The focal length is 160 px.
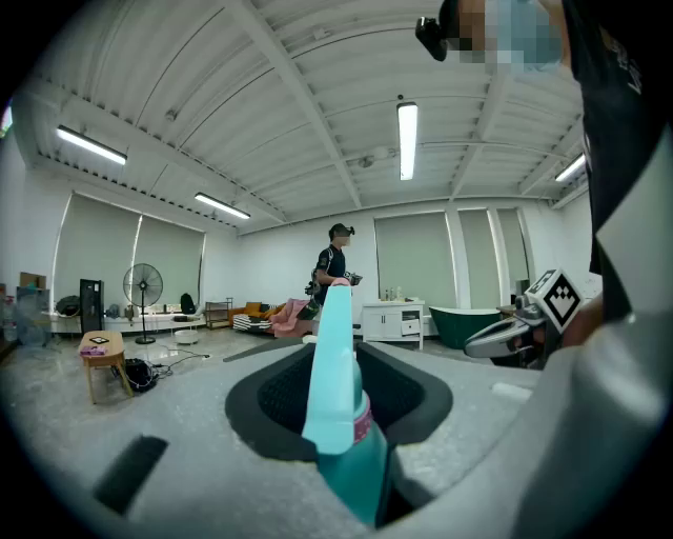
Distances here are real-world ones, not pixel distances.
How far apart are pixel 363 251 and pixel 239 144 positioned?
112.51 inches

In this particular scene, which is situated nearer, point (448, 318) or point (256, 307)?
point (448, 318)

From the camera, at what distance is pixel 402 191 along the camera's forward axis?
292.5cm

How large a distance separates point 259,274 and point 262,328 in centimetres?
164.2

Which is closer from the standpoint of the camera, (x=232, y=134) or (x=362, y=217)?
(x=232, y=134)

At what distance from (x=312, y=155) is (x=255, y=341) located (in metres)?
3.467

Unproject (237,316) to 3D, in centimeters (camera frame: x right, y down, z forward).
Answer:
(-242.8, 121.0, 342.7)

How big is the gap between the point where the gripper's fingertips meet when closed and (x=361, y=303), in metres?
3.174

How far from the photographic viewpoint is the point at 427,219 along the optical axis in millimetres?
3074

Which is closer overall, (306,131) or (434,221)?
(306,131)

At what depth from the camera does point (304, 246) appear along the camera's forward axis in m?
3.810

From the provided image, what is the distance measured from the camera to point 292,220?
12.529ft

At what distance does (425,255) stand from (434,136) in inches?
84.80

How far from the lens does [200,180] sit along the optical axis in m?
2.127

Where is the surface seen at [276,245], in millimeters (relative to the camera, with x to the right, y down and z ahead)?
(-1625, -571, 4099)

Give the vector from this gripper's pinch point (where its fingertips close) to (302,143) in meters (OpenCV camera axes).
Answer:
(-0.460, -1.691, 1.662)

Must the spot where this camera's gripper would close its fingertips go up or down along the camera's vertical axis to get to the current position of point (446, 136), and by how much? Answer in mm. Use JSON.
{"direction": "up", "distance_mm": 1802}

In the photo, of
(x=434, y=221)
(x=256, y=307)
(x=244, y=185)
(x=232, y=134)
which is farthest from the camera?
(x=256, y=307)

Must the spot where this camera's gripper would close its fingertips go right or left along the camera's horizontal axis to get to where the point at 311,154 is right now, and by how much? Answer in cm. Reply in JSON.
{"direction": "left", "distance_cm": 36.0}

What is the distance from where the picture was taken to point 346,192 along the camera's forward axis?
3.006 m

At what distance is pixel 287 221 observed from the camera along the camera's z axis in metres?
3.840

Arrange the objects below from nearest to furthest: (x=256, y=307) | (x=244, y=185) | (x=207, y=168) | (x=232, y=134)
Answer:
(x=232, y=134), (x=207, y=168), (x=244, y=185), (x=256, y=307)

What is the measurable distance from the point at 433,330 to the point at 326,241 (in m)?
2.902

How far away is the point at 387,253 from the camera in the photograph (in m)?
3.250

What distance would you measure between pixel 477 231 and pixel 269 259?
502.2 cm

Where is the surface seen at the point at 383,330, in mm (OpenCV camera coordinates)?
(787, 1060, 2504)

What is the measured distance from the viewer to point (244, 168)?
2097mm
